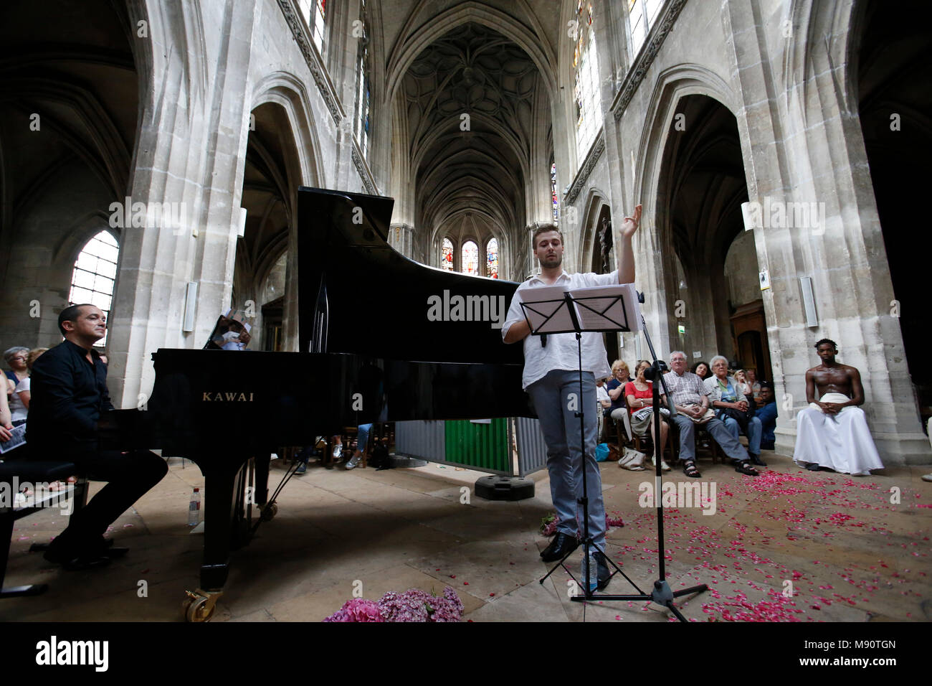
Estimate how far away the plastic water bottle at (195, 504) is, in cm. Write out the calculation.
Edges: (195, 487), (193, 526)
Real span ~ 26.5 cm
Span in the image = sqrt((195 - 193)**2 + (526 - 487)**2) = 39 px
Focal length ~ 390 px
Distance = focal length * real span / span in the image = 390 * 26.5 / 39 = 265.0 cm
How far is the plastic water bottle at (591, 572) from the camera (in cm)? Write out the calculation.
Edges: (591, 552), (590, 591)
Real span ~ 17.6 cm
Span in the image = sqrt((591 - 590)**2 + (591 - 552)**2) = 39 px
Distance = focal length * real span / span in the image = 390 * 17.6 / 39 = 176.0 cm
